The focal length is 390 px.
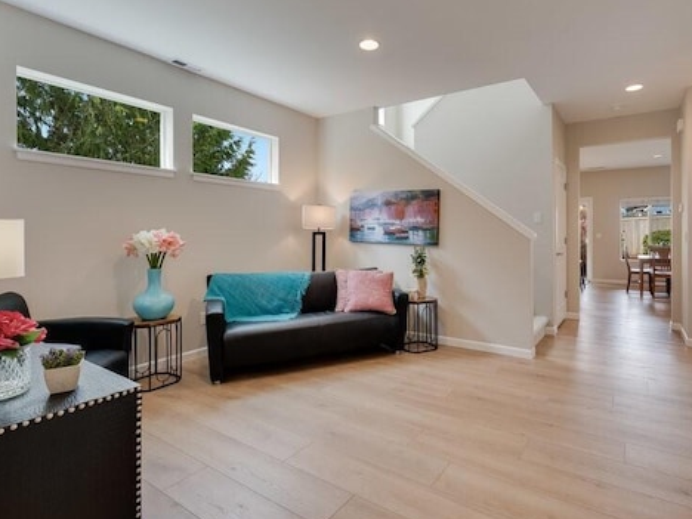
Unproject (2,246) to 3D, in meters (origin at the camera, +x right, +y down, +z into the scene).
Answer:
(-1.51, -0.07, 1.95)

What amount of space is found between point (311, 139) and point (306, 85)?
108 cm

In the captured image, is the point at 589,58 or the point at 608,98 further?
the point at 608,98

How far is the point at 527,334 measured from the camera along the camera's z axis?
3.55 meters

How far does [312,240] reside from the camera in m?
4.87

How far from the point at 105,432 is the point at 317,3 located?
8.35 ft

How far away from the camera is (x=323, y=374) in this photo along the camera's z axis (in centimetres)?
334

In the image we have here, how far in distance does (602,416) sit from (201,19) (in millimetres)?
3776

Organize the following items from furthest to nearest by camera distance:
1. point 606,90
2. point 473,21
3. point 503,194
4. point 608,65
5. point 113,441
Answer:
1. point 503,194
2. point 606,90
3. point 608,65
4. point 473,21
5. point 113,441

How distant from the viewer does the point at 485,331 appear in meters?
3.80

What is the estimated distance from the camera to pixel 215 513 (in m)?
1.77

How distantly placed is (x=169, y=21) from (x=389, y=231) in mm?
2695

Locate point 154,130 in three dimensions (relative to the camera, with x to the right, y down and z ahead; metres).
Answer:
(-1.66, -1.15, 3.64)

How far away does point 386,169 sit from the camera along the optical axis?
14.4 ft

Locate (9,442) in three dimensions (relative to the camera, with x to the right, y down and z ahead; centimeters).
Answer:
(-86, 47, 116)

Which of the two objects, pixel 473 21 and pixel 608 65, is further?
pixel 608 65

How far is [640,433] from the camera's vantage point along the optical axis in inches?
82.8

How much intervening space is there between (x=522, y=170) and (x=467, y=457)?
11.5ft

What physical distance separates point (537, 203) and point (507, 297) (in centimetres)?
139

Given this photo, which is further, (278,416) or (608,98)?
(608,98)

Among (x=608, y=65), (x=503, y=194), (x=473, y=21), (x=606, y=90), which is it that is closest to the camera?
(x=473, y=21)

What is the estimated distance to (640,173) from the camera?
7.79 metres

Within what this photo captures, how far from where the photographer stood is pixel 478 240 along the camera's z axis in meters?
3.82
